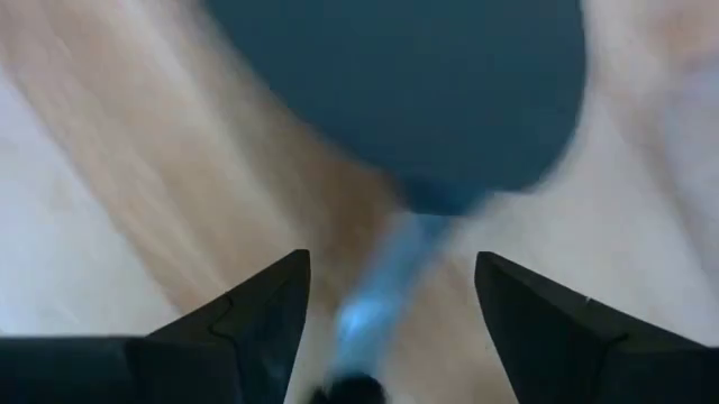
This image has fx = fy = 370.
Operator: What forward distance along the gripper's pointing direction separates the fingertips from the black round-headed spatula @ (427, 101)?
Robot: 0.7 in
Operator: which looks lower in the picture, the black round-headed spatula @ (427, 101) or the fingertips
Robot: the fingertips
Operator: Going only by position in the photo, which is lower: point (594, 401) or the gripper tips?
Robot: point (594, 401)
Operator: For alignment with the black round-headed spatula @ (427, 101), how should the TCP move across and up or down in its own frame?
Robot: right: 0.4 in / up: 1.8 in
